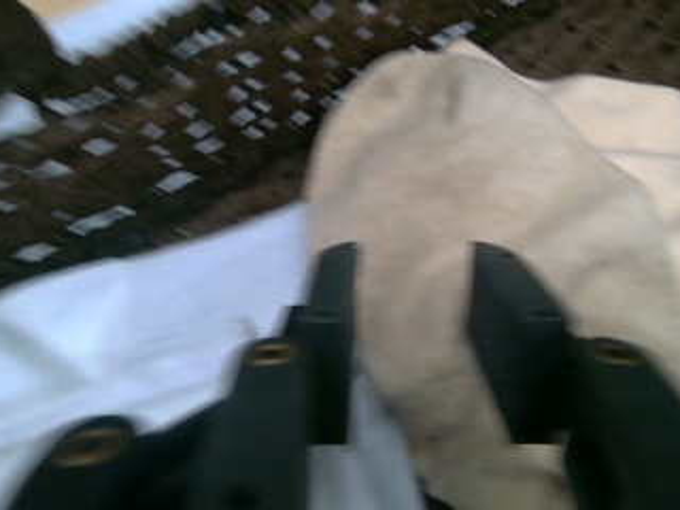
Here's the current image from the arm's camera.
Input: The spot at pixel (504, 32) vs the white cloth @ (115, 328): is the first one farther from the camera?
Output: yes
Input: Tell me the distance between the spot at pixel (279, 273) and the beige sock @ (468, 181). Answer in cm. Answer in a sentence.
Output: Measured in 3D, the distance from the spot at pixel (279, 273) to the beige sock @ (468, 181) is 6 cm.
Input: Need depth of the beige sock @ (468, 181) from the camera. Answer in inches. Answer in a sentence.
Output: The camera is separated from the beige sock @ (468, 181) by 5 in.
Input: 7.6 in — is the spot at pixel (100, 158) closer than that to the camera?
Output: yes
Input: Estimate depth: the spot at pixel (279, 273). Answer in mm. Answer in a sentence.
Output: In camera coordinates, the spot at pixel (279, 273) has a depth of 143 mm.
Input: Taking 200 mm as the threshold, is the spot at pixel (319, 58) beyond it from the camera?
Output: no
